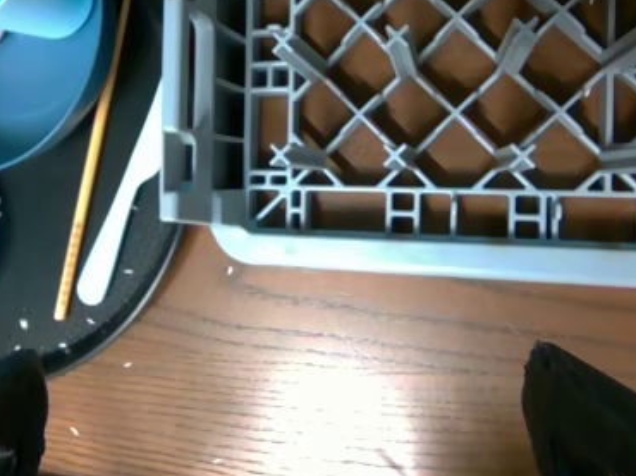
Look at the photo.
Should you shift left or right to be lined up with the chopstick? left
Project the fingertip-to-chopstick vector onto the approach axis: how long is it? ~327 mm
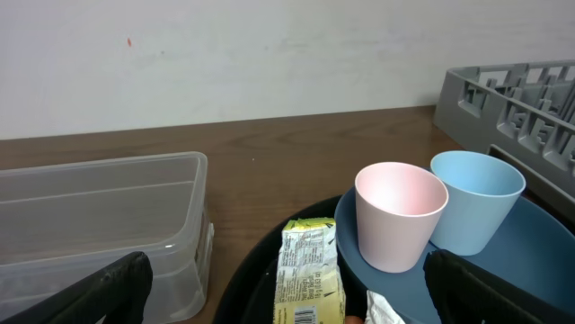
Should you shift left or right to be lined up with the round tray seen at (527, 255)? right
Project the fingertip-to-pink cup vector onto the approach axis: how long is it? ~171 mm
